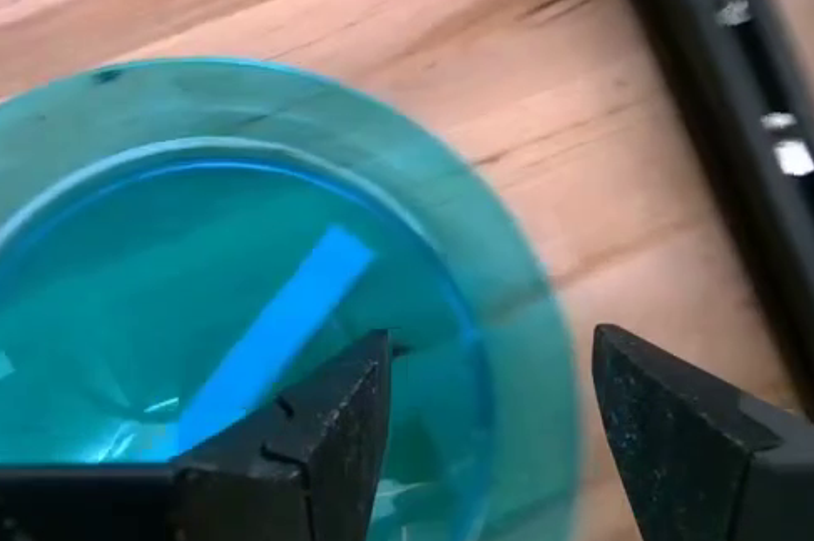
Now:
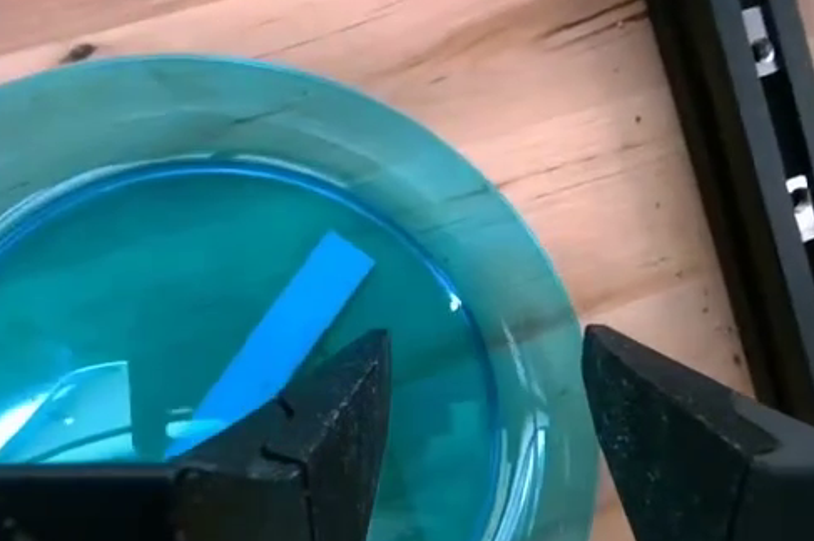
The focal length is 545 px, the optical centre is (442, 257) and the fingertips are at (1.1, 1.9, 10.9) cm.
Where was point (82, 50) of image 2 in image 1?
[112, 74]
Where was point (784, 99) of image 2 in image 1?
[758, 44]
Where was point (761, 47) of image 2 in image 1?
out of view
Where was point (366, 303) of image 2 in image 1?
[364, 291]
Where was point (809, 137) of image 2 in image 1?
[787, 76]
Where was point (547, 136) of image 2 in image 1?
[536, 108]
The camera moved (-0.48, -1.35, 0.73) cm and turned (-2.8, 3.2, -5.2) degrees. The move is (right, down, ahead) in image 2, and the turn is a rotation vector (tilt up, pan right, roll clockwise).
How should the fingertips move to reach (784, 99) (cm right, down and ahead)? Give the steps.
Same point in image 1: (758, 44)
Lens distortion: small
With the camera's turn undone = (758, 44) rotated by (2.8, -3.2, 5.2) degrees = (743, 48)
Disparity in y = 48 - 99 = -51 px
Pixels from centre = 48 - 257 = -209 px
Depth = (focal length * move down - pixels from centre * move ahead) / disparity = (545 * (-1.35) - (-209) * 0.73) / (-51) = (-735.75 - (-152.57)) / (-51) = -583.18 / (-51) = 11.4 cm
Right of the camera ≈ 7.3 cm
Down from the camera ≈ -3.4 cm
Offset = (right, down, depth) - fingertips = (7.3, -3.4, 11.4) - (1.1, 1.9, 10.9) = (6.2, -5.3, 0.5) cm
Between the fingers? no
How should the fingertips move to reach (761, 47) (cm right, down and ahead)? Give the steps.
Same point in image 1: out of view, so can't triangulate
Depth by eye ≈ 11.5 cm
Right of the camera = (x - centre x) * depth / focal length = (761 - 442) * 11.5 / 545 = 6.7 cm
Down from the camera = (y - centre y) * depth / focal length = (47 - 257) * 11.5 / 545 = -4.4 cm
Offset = (right, down, depth) - fingertips = (6.7, -4.4, 11.5) - (1.1, 1.9, 10.9) = (5.6, -6.3, 0.6) cm
Between the fingers? no
